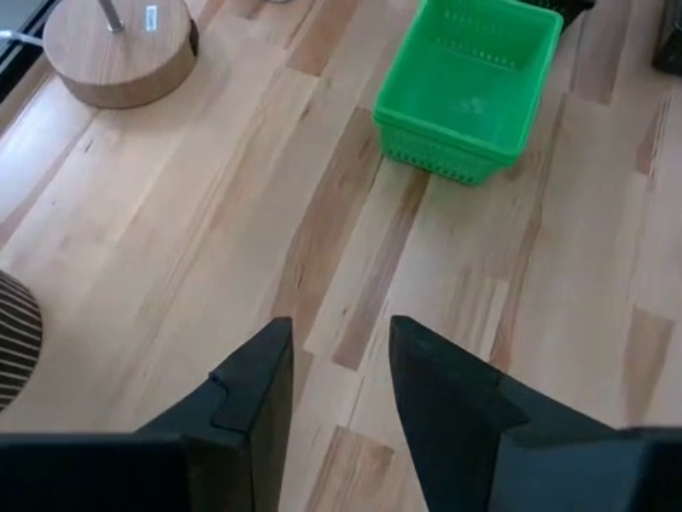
To bring the tool in line with the green basket at (469, 87), nudge it right.
Moving straight along its axis, the tool tip reaches the level of the green basket at (469, 87) after 37.2 cm.
